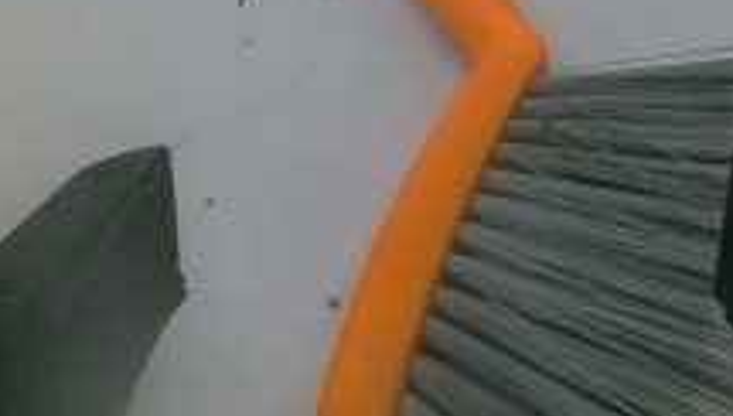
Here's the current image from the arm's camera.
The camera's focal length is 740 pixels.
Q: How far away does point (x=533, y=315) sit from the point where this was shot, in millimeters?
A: 145 millimeters.
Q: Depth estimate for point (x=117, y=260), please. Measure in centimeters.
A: 8.1 centimeters.
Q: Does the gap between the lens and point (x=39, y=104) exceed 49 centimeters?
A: No.
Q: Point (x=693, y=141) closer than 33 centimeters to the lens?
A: Yes.
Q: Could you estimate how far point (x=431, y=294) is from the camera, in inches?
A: 5.8 inches.
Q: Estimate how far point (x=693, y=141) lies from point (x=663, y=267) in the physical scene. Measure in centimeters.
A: 3.7 centimeters.
